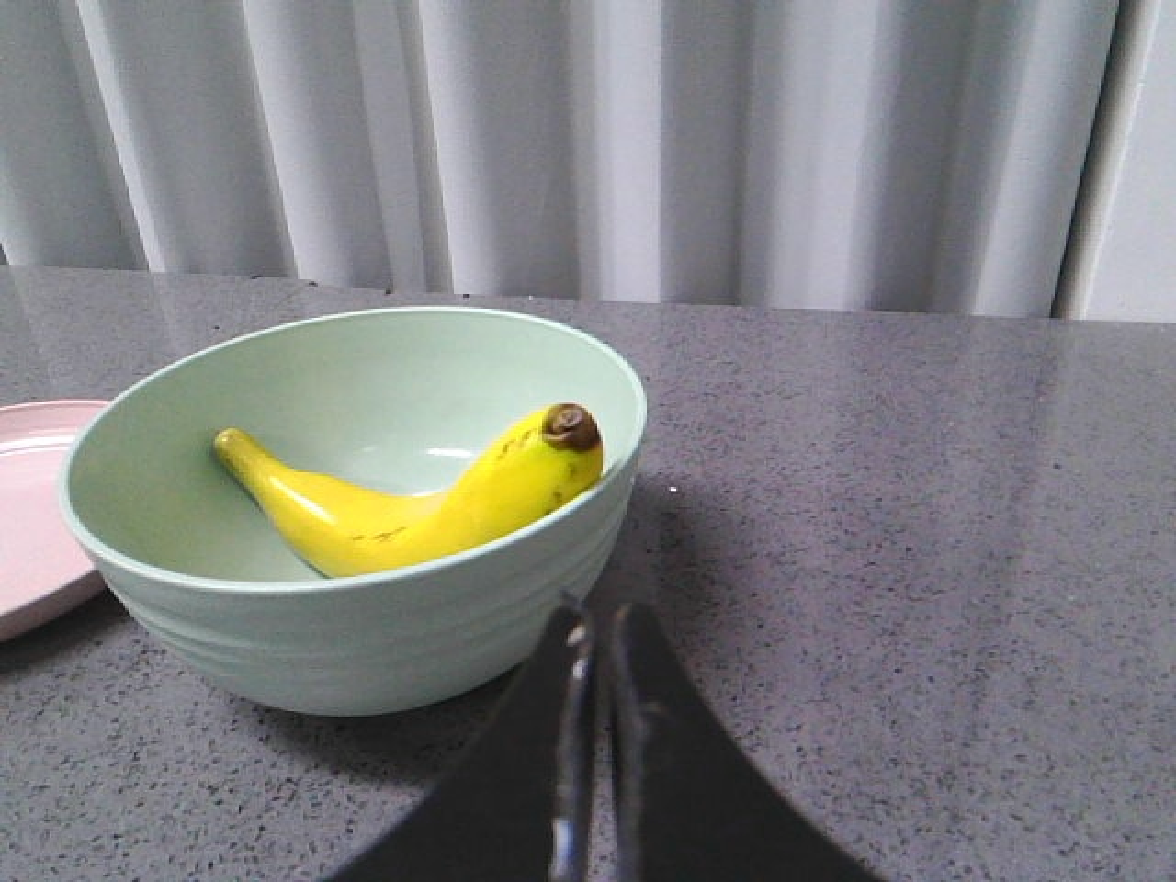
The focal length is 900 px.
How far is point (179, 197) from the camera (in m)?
0.741
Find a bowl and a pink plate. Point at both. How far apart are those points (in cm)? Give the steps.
Bowl: pixel (386, 399), depth ≈ 40.9 cm
Pink plate: pixel (46, 570), depth ≈ 39.2 cm
Offset across the image ≈ 16.0 cm
Depth offset = 40.9 - 39.2 = 1.7 cm
Straight-line distance = √(offset across the image² + depth offset²) = √(16.0² + 1.7²) = 16.1 cm
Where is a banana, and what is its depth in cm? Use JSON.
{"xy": [350, 528], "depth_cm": 34.1}
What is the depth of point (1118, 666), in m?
0.327
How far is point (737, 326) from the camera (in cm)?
62.1
